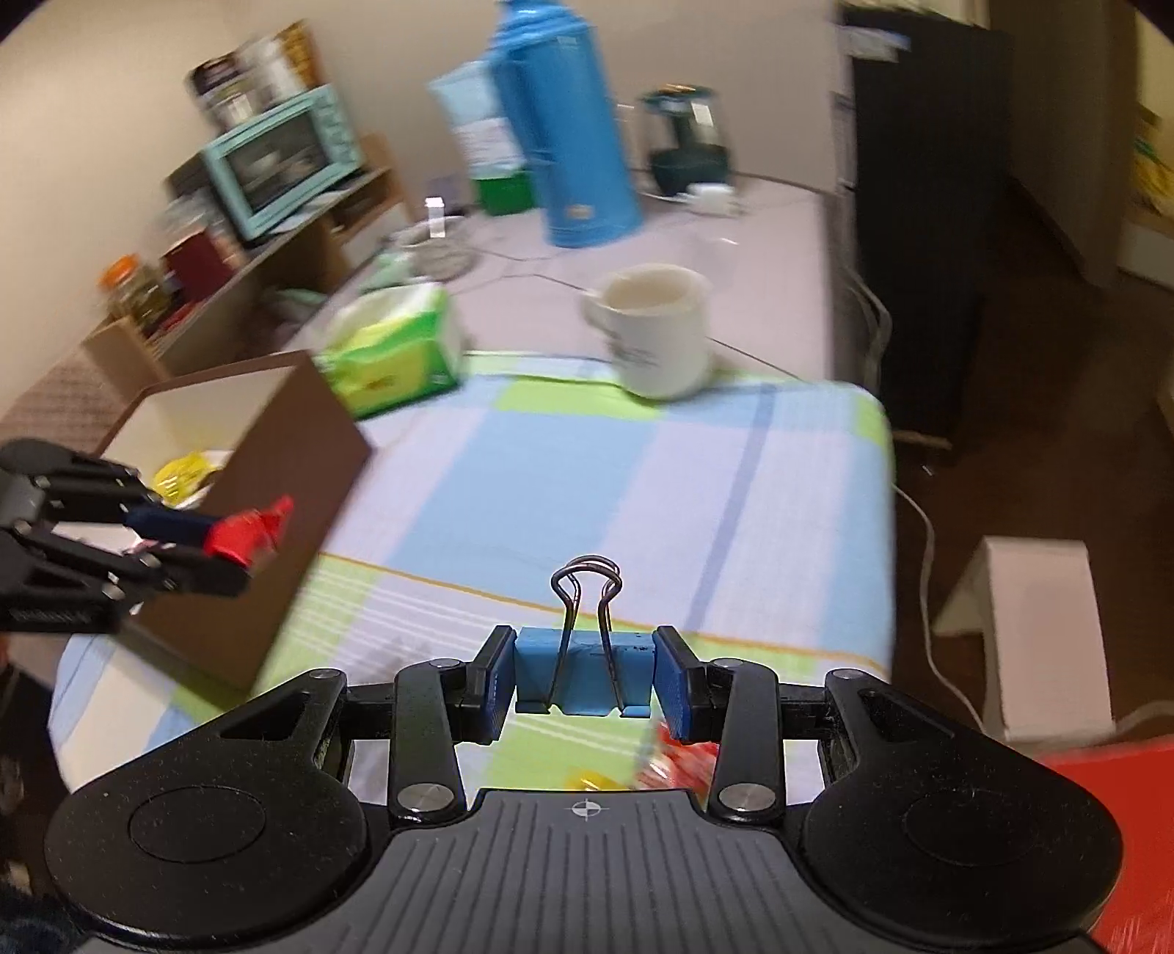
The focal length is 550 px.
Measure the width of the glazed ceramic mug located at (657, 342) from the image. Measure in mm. 77 millimetres.
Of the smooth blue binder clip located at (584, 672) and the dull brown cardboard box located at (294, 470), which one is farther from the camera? The dull brown cardboard box.
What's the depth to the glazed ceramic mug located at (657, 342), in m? 0.374 metres.
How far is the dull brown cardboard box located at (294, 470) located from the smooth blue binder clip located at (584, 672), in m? 0.338 metres.
